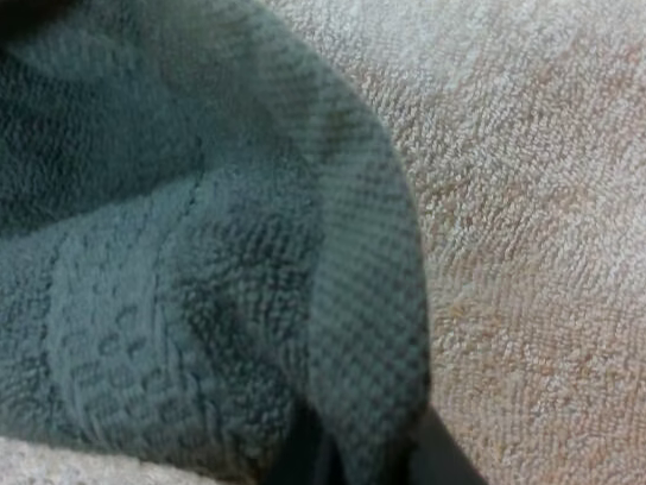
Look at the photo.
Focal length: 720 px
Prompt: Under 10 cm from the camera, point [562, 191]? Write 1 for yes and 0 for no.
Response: 0

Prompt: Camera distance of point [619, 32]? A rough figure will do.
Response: 21 cm.

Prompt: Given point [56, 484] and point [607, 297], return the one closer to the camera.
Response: That's point [56, 484].

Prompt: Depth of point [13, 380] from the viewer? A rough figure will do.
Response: That's 14 cm.

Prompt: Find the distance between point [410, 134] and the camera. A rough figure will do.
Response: That's 21 cm.

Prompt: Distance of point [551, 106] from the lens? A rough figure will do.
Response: I'd estimate 21 cm.

